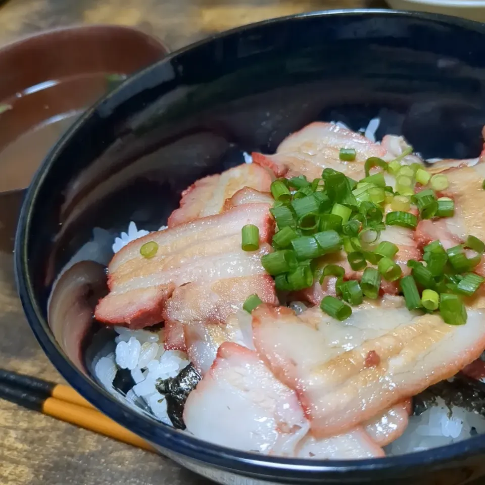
From the lens, the chopped green onion at (410, 293) is about 20cm away.
From the lens, the surface at (292, 35) is about 25cm away.
From the lens, the nori seaweed strip at (178, 392) is about 20cm away.
From the lens, the sliced pork belly at (260, 412) is about 18cm away.
From the lens, the scallion garnish at (279, 261) is about 20cm away.
